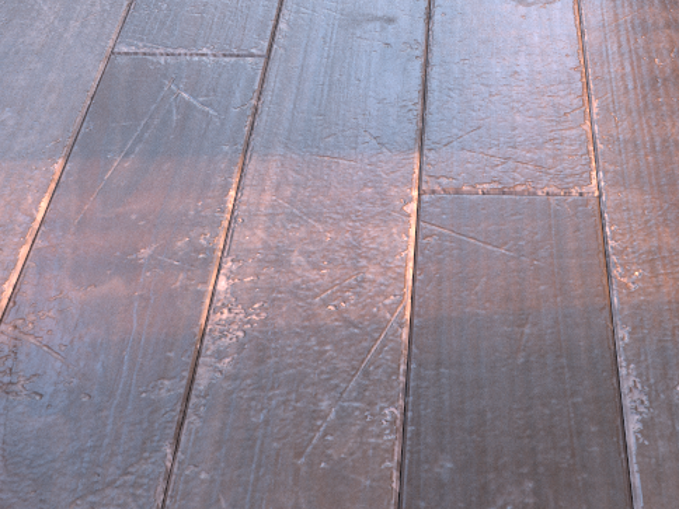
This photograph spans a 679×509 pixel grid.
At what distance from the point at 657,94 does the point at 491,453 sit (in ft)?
2.97

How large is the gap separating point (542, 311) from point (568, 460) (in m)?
0.28

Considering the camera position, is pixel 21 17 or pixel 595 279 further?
pixel 21 17

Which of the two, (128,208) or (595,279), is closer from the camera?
(595,279)

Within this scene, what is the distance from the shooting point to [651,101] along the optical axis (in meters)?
2.36

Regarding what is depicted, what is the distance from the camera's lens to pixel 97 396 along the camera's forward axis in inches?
76.1

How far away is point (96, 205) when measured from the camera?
7.32 feet

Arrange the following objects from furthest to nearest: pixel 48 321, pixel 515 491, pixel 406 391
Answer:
pixel 48 321, pixel 406 391, pixel 515 491

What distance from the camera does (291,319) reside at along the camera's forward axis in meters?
2.02

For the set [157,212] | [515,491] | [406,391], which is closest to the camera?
[515,491]

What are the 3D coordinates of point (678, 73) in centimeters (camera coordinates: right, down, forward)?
(68, -36, 241)

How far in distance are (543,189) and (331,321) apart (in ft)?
1.54

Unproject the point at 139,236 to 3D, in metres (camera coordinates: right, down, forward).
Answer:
(-0.34, -0.03, 2.17)

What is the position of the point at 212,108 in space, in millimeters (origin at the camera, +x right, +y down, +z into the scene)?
(-243, -280, 2410)

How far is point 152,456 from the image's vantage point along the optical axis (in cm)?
185

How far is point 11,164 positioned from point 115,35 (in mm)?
423

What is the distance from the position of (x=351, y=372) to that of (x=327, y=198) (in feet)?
1.29

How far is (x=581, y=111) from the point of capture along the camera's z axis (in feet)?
7.69

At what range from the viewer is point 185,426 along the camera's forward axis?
6.17 ft

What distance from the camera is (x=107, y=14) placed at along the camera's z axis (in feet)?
8.71

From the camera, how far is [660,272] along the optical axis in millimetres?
2036

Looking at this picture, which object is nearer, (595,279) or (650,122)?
(595,279)

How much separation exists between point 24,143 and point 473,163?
829 millimetres
